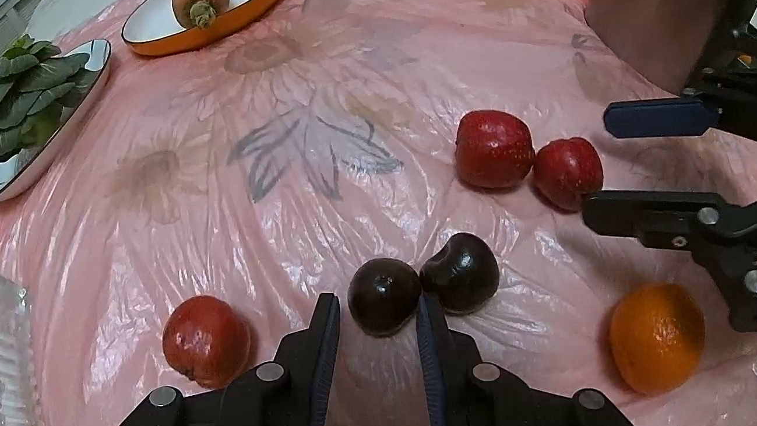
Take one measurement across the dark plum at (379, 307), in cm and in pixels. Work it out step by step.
True span ≈ 2.8 cm
Endpoints: (370, 336), (395, 258)
Span in pixels = √((395 − 370)² + (336 − 258)²) = 82 px
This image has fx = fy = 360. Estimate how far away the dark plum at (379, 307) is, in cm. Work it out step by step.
Depth = focal length × true span ÷ span in pixels = 360 × 2.8 ÷ 82 = 12.3 cm
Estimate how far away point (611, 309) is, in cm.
12.0
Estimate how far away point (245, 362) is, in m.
0.114
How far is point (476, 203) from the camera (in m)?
0.147
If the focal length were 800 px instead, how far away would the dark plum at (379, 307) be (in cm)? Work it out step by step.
Depth = focal length × true span ÷ span in pixels = 800 × 2.8 ÷ 82 = 27.3 cm
